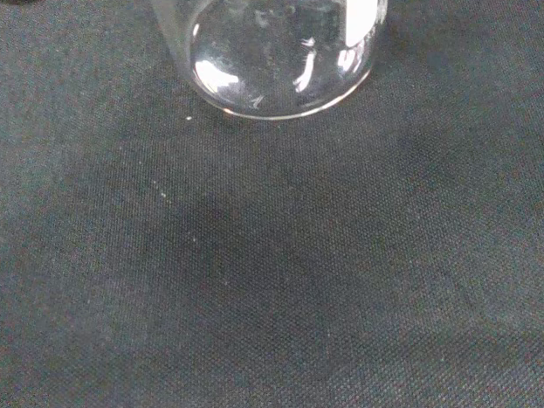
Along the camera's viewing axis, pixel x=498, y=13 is 167 mm out.
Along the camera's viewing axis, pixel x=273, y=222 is 143 mm out.
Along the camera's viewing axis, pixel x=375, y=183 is 145 mm out.
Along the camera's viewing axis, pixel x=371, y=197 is 143 mm out.
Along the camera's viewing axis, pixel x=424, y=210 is 141 mm out.
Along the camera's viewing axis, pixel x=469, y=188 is 142 mm out.
